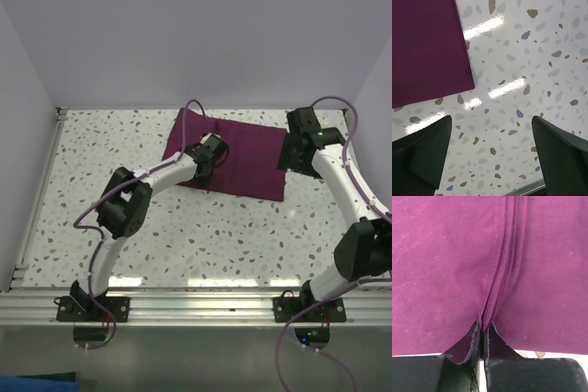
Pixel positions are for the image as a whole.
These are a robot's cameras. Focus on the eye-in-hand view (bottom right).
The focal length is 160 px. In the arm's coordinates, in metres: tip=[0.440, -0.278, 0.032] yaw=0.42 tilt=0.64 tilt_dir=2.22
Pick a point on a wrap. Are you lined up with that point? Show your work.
Wrap: pixel (426, 269)
Spot straight below the gripper: (484, 321)
Error right in the picture ≈ -0.056 m
Error up in the picture ≈ 0.047 m
Picture right, in the arm's axes = (cos(yaw), sin(yaw)) = (cos(0.42), sin(0.42)) = (0.913, 0.408)
Picture up, in the arm's axes = (-sin(yaw), cos(yaw)) = (-0.408, 0.913)
Move = error right × picture right + error up × picture up = -0.056 × (0.913, 0.408) + 0.047 × (-0.408, 0.913) = (-0.070, 0.020) m
Target = tip + move = (0.440, -0.278) + (-0.070, 0.020) = (0.370, -0.258) m
Length of the move = √((-0.070)² + 0.020²) = 0.073 m
Lined up (within 0.02 m)? 0.073 ≥ 0.02, so no
